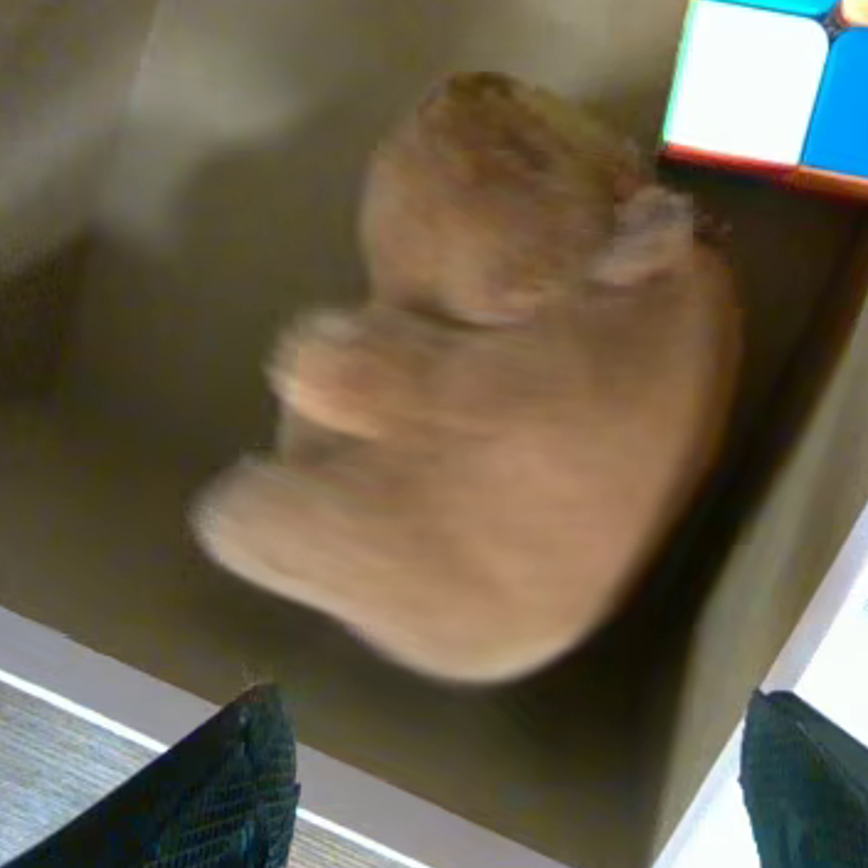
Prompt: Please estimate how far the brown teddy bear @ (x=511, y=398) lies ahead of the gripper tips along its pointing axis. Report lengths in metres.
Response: 0.054

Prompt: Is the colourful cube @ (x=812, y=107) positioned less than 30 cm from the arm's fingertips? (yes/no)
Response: Yes

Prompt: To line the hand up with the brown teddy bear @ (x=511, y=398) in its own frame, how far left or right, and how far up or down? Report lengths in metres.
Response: left by 0.003, then up by 0.020

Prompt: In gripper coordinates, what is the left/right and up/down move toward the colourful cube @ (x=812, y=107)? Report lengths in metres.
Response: right by 0.050, then up by 0.065

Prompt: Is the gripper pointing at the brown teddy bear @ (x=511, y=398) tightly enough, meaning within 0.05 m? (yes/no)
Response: Yes

